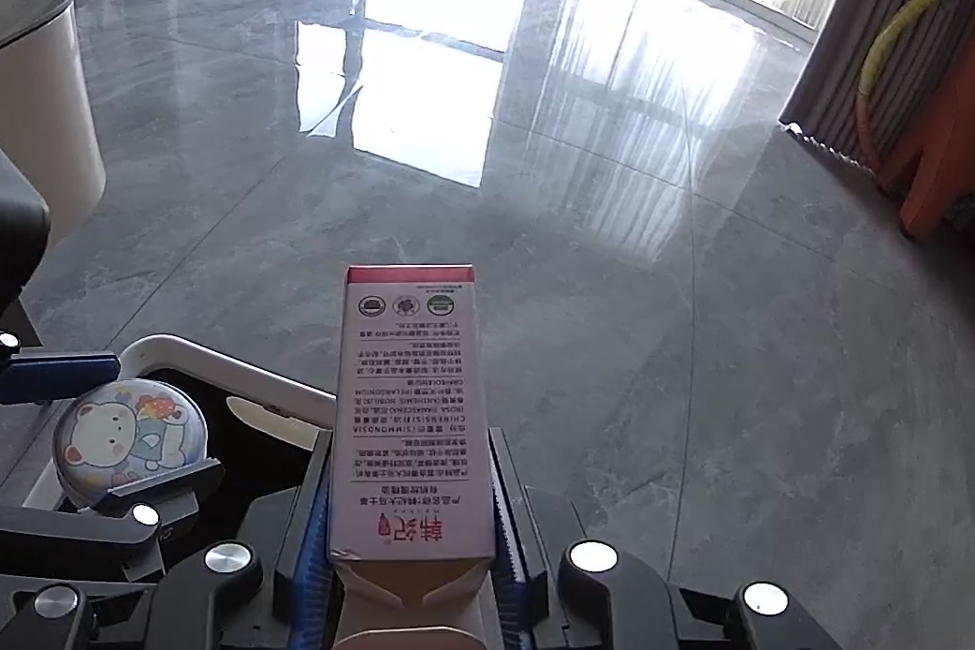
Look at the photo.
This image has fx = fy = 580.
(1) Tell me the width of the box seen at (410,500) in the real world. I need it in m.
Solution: approximately 0.027 m
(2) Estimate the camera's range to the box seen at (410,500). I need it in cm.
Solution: approximately 9.3 cm
